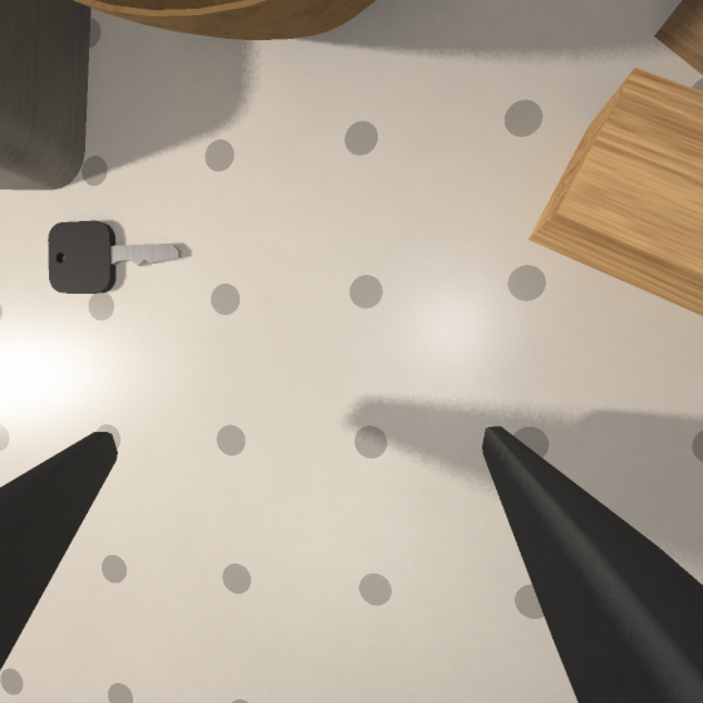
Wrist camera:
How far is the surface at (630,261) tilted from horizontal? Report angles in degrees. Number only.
90
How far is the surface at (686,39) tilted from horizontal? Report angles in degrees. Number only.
90
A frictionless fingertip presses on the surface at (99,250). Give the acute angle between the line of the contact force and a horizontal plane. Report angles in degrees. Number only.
90
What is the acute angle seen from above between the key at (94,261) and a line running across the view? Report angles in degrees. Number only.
0
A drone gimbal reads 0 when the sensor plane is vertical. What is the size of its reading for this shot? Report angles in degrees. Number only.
80
